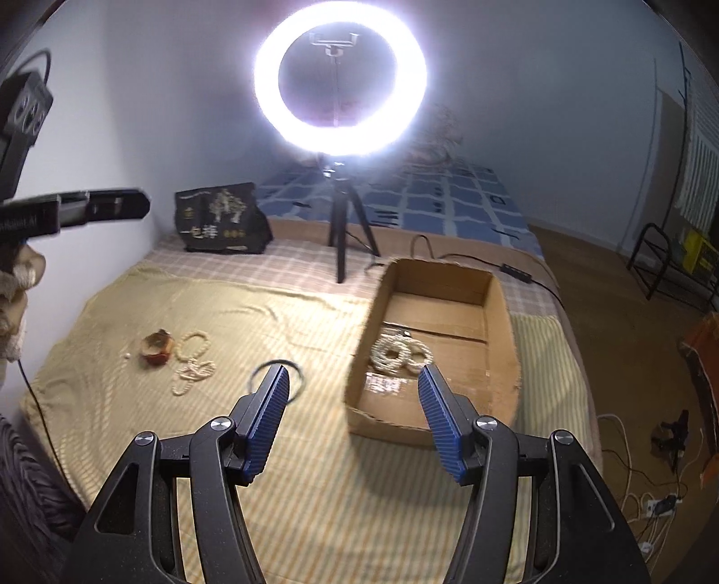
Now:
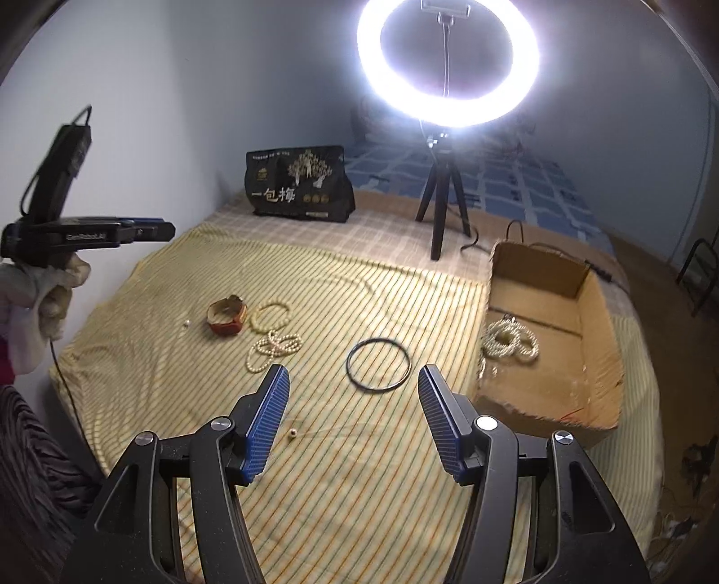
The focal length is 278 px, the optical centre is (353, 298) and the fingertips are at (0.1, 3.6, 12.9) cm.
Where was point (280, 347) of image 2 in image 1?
[197, 373]
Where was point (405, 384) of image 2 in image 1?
[298, 399]
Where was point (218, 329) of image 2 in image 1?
[151, 359]
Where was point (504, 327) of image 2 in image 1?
[393, 342]
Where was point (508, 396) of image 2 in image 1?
[394, 408]
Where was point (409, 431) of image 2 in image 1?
[299, 440]
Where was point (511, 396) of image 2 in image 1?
[397, 408]
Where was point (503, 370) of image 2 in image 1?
[392, 383]
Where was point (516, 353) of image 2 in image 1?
[406, 366]
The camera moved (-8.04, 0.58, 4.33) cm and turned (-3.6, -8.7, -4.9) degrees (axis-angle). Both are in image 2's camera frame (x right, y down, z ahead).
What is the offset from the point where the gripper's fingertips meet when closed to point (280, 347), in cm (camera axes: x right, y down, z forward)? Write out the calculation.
Same point in image 1: (197, 373)
Lens distortion: too large to triangulate
Depth: about 31.3 cm
Right of the camera: about -8.6 cm
Down from the camera: about 5.7 cm
Offset = (right, down, depth) - fingertips = (-8.6, 5.7, 31.3) - (0.1, 3.6, 12.9) = (-8.7, 2.1, 18.4) cm
Between the fingers? no
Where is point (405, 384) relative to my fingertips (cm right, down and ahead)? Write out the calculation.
Same point in image 1: (298, 399)
Lens distortion: too large to triangulate
Depth: about 27.2 cm
Right of the camera: about 5.3 cm
Down from the camera: about 8.8 cm
Offset = (right, down, depth) - fingertips = (5.3, 8.8, 27.2) - (0.1, 3.6, 12.9) = (5.2, 5.2, 14.3) cm
Between the fingers? no
